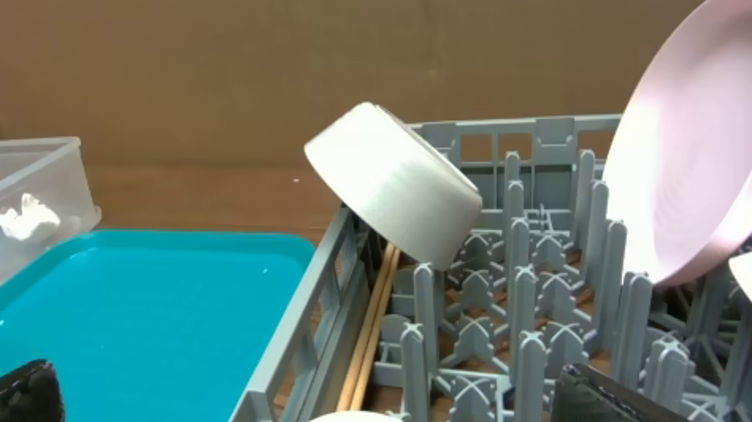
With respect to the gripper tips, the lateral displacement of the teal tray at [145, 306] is 14.2 cm to the left.
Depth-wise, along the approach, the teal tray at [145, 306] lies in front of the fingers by 30.0 cm.
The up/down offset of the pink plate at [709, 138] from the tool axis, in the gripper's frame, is 2.2 cm down.
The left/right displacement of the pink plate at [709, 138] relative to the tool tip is 24.2 cm to the right.
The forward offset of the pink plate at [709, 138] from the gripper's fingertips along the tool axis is 22.4 cm.
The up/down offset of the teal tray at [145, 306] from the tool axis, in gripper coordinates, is 20.1 cm down.
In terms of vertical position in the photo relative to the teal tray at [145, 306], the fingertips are further down.
